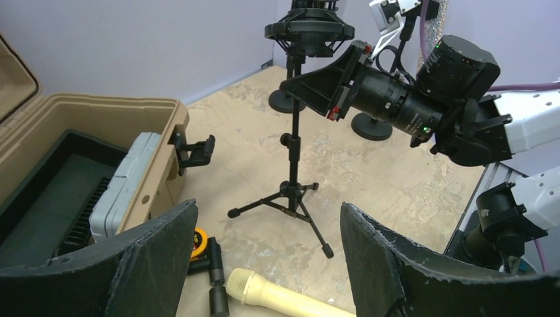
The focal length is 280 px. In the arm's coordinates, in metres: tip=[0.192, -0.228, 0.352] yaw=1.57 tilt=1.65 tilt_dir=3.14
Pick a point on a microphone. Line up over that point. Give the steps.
Microphone: pixel (277, 297)
Where the gripper would land: below the image
Error right in the image ≈ 0.016 m
Error up in the image ≈ 0.070 m
Image right, in the arm's axes = (cos(yaw), sin(yaw)) = (cos(1.57), sin(1.57)) = (0.001, 1.000)
Image up, in the arm's axes = (-sin(yaw), cos(yaw)) = (-1.000, 0.001)
Move = error right × image right + error up × image up = 0.016 × (0.001, 1.000) + 0.070 × (-1.000, 0.001) = (-0.070, 0.016) m
Goal = tip + move = (0.192, -0.228) + (-0.070, 0.016) = (0.122, -0.212) m
Distance to move = √((-0.070)² + 0.016²) = 0.072 m
Lined up before the move (within 0.02 m)? 0.072 ≥ 0.02, so no
